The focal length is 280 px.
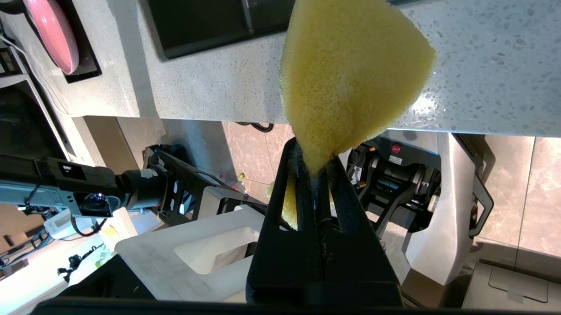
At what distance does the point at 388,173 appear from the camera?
103.6cm

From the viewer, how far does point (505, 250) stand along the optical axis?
3.514 ft

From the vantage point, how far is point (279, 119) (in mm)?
348

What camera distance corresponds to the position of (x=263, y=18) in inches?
12.27

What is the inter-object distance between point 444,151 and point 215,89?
0.72 m

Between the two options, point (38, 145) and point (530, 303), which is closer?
point (530, 303)

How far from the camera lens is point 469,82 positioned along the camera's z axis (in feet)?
0.68

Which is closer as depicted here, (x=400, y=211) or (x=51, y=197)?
(x=51, y=197)

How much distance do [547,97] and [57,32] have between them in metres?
0.93

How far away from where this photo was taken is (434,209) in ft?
3.14

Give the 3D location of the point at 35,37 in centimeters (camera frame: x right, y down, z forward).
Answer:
(-80.7, -39.7, 91.2)

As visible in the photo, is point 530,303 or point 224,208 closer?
point 224,208

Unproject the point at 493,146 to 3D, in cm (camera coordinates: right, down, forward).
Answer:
(74.3, -4.2, 97.5)

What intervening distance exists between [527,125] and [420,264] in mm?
1030

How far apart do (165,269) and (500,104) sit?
13.50 inches

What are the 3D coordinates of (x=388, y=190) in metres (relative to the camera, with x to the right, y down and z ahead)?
(0.388, 0.117, 1.024)

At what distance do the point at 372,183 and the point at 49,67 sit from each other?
1203 millimetres

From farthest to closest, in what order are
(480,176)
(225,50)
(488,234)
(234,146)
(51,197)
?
(234,146) > (488,234) > (480,176) > (51,197) > (225,50)

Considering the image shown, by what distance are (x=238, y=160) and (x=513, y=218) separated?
1.53 m

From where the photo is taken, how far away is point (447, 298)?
1064 mm

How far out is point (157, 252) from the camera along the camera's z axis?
330 mm

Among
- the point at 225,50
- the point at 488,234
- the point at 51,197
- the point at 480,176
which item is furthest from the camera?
the point at 488,234

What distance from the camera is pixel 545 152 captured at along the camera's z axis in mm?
891
